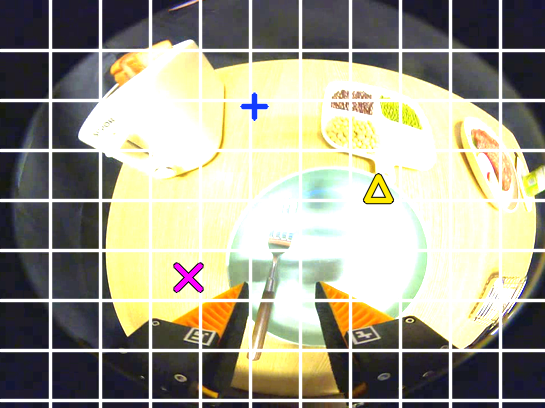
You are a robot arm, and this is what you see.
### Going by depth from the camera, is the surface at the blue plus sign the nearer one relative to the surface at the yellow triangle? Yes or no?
No

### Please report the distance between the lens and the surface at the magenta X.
Measured from the camera, the surface at the magenta X is 0.212m away.

